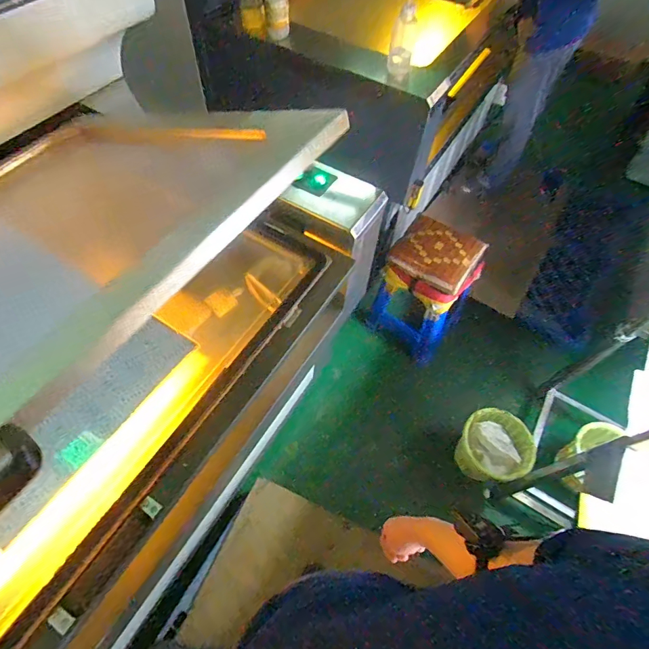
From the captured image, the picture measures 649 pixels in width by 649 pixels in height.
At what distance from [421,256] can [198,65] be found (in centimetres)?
113.5

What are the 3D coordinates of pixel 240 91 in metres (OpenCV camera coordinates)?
(-0.318, -0.884, 1.530)

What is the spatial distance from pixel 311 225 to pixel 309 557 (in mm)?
1125

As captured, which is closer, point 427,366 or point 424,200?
point 427,366

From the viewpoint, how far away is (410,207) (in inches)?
63.13

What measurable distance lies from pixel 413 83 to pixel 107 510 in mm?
1845

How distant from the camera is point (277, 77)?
141.6cm

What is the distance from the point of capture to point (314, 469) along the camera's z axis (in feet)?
5.360

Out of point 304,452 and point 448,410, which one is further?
point 448,410

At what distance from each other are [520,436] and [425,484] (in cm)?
50.3

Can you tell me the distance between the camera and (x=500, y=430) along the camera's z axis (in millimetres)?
1564

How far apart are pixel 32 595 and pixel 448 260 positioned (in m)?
1.465

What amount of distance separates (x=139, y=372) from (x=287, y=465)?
971mm

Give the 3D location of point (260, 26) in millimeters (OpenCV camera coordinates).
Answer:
(-214, -995, 1343)

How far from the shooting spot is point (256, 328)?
82.7 cm

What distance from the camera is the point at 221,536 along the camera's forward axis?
135.3 cm

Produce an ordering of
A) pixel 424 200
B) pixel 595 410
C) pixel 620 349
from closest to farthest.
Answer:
pixel 620 349 → pixel 595 410 → pixel 424 200

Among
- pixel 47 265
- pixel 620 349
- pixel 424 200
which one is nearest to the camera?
pixel 47 265

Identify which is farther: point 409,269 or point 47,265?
point 409,269

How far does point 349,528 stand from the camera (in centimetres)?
144.5

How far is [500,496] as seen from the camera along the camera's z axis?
1.596 m

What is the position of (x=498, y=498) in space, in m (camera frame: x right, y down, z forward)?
(0.693, 0.690, 1.600)

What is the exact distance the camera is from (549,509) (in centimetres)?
150.4
